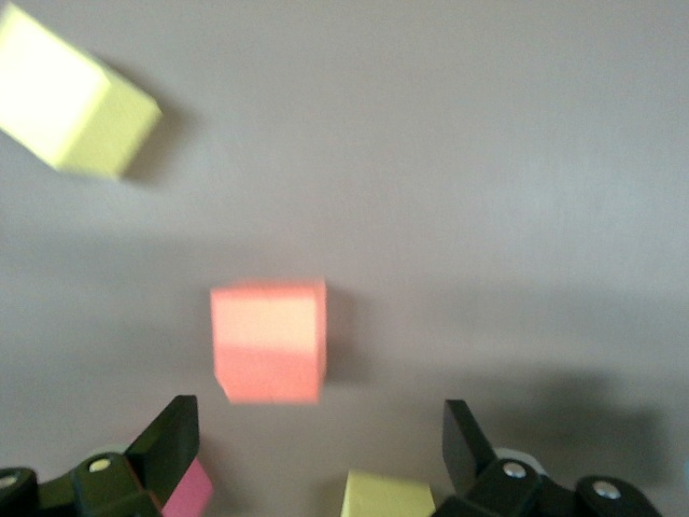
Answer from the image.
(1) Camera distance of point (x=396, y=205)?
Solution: Roughly 283 millimetres
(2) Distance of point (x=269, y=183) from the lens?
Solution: Roughly 285 millimetres
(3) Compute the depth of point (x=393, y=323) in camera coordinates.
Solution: Roughly 290 millimetres
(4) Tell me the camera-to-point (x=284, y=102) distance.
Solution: Roughly 279 millimetres
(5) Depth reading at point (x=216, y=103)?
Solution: Roughly 281 millimetres
